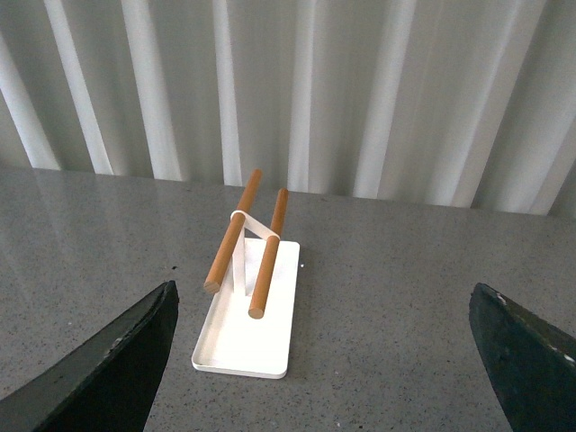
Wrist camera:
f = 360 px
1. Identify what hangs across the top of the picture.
It is a pleated curtain.
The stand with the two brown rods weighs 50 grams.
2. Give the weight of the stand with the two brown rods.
The stand weighs 50 grams.
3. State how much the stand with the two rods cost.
I can't tell what it cost from the photo.
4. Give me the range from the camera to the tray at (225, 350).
Around 40.8 centimetres
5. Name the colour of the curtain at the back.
The curtain is light grey.
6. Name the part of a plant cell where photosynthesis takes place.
Photosynthesis takes place in the chloroplasts.
